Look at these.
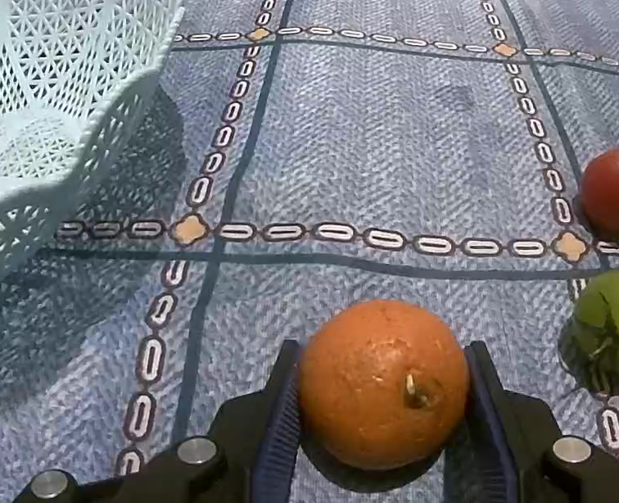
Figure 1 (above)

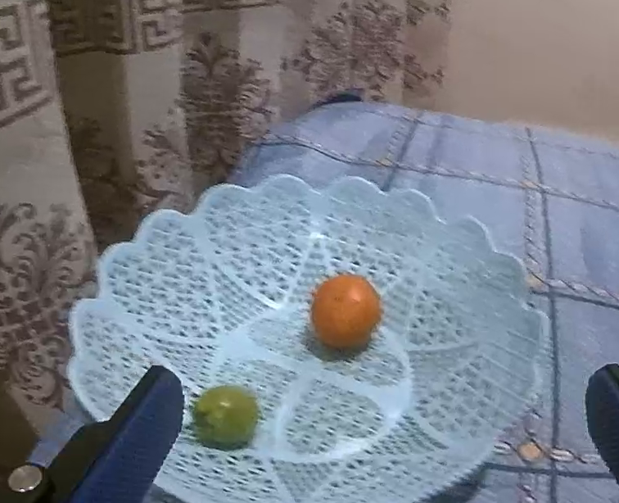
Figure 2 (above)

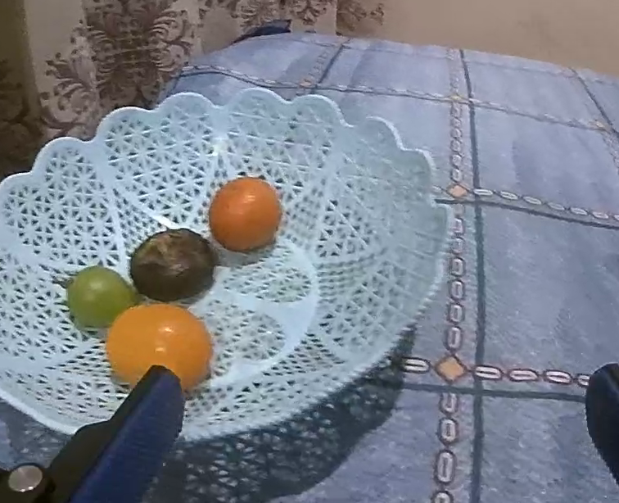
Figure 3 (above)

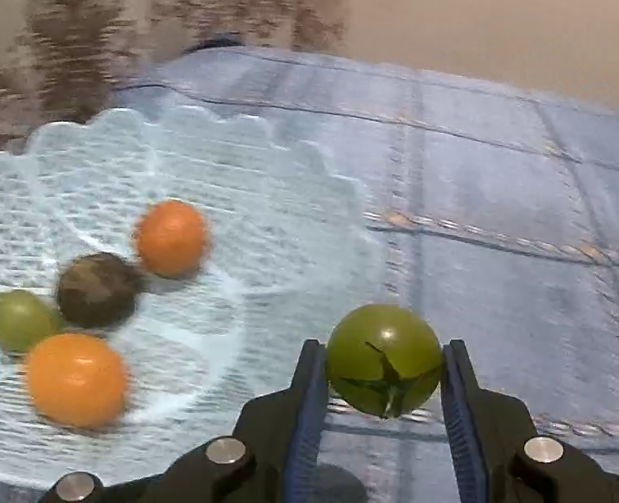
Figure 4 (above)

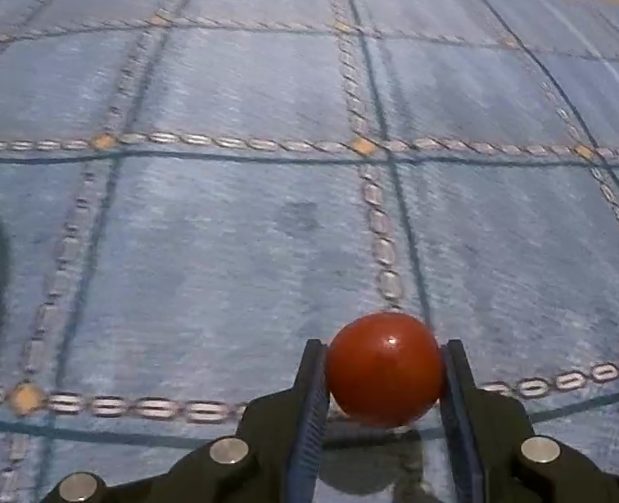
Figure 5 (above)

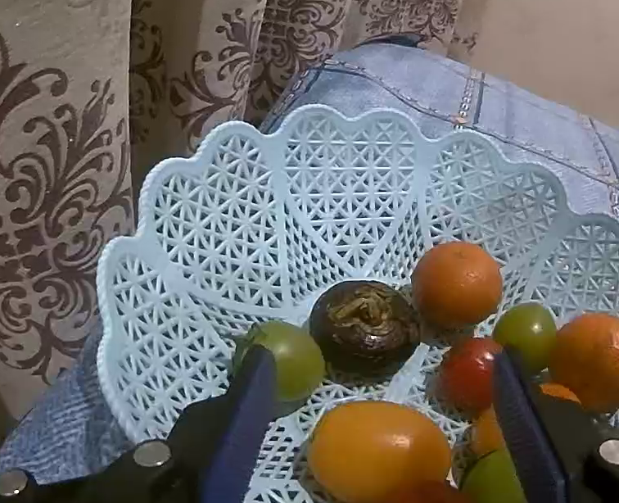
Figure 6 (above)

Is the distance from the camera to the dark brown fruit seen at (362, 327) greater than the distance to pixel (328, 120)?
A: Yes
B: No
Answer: B
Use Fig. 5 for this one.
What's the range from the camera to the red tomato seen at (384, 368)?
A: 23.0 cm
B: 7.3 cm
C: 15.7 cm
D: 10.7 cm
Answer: D
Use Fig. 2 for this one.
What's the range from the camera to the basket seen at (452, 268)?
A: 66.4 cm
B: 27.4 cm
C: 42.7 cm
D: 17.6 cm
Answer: B
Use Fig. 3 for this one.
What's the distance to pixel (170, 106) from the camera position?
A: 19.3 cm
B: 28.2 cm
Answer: B
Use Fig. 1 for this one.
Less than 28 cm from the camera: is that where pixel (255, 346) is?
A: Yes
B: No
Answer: A
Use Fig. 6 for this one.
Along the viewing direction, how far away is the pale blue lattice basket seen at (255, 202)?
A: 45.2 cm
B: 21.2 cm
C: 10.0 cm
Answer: B
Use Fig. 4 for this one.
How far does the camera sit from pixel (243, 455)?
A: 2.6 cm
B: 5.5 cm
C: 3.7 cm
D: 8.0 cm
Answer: D
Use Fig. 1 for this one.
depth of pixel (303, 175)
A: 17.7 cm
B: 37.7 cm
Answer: A
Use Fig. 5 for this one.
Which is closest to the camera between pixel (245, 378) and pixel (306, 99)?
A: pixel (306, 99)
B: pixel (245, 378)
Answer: B
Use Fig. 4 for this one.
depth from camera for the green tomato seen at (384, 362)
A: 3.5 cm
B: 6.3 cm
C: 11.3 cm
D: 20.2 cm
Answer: C
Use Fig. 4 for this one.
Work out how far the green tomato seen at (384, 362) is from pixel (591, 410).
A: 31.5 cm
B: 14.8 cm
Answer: B
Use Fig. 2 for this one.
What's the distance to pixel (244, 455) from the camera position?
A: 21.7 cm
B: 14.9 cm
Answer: A
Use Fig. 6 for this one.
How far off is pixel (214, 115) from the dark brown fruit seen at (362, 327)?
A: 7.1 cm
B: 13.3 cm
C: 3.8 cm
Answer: B
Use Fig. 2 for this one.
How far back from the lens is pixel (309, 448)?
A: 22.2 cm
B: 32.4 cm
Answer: A
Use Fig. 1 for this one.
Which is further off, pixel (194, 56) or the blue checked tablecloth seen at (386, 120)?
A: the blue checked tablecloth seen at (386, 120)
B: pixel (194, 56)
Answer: B
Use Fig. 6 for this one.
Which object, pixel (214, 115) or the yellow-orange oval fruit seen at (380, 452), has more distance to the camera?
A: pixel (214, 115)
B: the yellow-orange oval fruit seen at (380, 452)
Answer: A
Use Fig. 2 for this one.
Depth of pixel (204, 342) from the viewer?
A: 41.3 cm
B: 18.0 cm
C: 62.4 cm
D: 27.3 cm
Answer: D
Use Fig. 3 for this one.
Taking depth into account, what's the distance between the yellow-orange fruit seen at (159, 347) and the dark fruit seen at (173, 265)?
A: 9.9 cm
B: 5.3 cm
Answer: B
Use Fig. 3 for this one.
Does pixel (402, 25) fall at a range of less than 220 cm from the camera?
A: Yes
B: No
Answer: A
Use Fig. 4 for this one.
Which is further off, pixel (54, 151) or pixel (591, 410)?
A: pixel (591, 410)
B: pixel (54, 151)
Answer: B
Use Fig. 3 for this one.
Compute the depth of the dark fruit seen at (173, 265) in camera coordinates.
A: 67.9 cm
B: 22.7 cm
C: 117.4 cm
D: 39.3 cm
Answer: B
